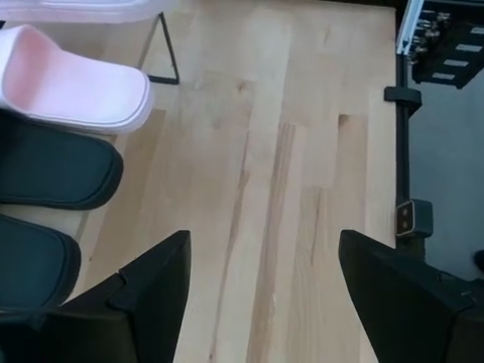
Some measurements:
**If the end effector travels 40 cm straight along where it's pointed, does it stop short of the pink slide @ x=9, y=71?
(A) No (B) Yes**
A

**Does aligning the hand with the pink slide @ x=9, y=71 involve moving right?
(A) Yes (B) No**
B

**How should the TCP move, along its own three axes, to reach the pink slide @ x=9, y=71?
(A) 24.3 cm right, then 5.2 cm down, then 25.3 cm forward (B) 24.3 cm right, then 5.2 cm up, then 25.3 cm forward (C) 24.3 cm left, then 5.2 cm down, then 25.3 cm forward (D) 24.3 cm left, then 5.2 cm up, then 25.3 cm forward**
D

